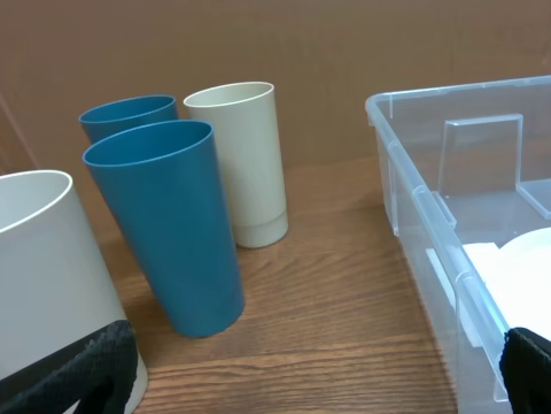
distance, fingertips to the blue cup seen at x=152, y=165 (cm) = 18.2
lateral correction for the container seen at x=501, y=168 = right
remaining stroke from the jaw tips to the container seen at x=501, y=168 (cm) = 36.8
